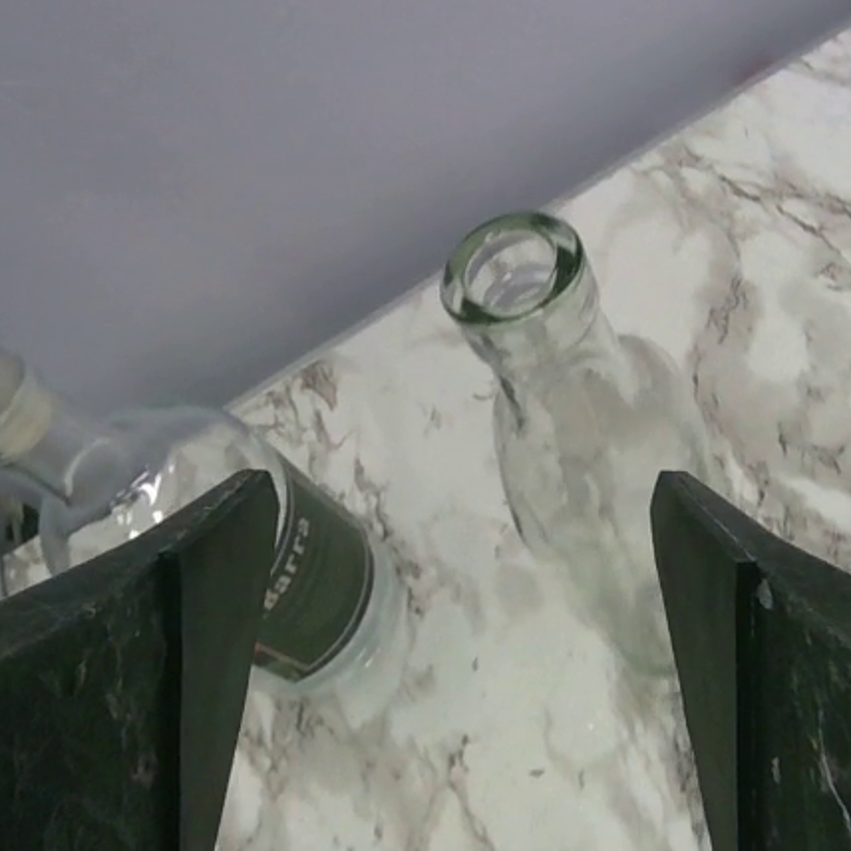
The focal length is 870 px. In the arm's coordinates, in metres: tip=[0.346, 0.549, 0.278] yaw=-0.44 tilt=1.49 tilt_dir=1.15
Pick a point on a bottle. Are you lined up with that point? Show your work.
Bottle: pixel (595, 412)
Where the gripper would land if it went straight down: (674, 774)
Gap right in the image ≈ 0.017 m (measured in the arm's xy plane; from this camera angle, the point appears left of the landing spot)
Gap up in the image ≈ 0.037 m
Image right, in the arm's axes = (cos(yaw), sin(yaw)) = (cos(-0.44), sin(-0.44)) = (0.905, -0.426)
Image up, in the arm's axes = (-sin(yaw), cos(yaw)) = (0.426, 0.905)
Move = gap right × image right + gap up × image up = 0.017 × (0.905, -0.426) + 0.037 × (0.426, 0.905) = (0.031, 0.026) m
Goal = tip + move = (0.346, 0.549) + (0.031, 0.026) = (0.377, 0.575) m
Distance to move = √(0.031² + 0.026²) = 0.040 m
Lined up (within 0.02 m)? 0.040 ≥ 0.02, so no
